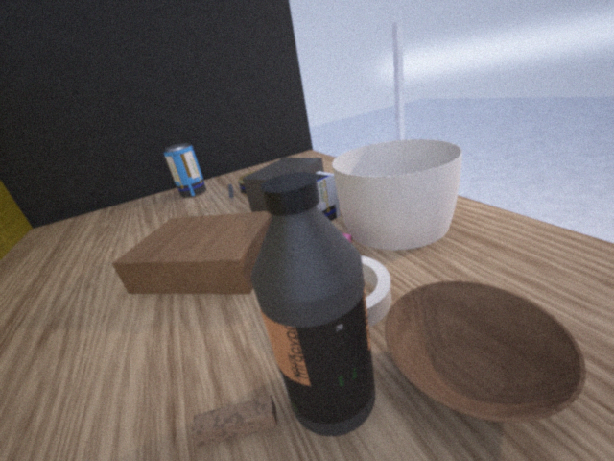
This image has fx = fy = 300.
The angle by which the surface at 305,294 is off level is 59°.
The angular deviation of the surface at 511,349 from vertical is 49°.
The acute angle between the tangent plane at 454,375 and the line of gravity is 90°.
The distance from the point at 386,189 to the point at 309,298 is 0.232 meters.
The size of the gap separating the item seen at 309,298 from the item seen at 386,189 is 0.166 meters.
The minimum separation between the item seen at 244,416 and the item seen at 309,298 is 0.011 meters.
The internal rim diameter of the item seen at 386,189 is 0.165 meters.
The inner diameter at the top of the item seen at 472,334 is 0.118 meters.
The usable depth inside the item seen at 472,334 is 0.037 meters.
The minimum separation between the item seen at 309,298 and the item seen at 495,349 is 0.012 meters.
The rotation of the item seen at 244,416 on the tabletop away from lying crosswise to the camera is 9°.
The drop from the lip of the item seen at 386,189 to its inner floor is 0.102 meters.
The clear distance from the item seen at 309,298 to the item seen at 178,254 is 0.129 meters.
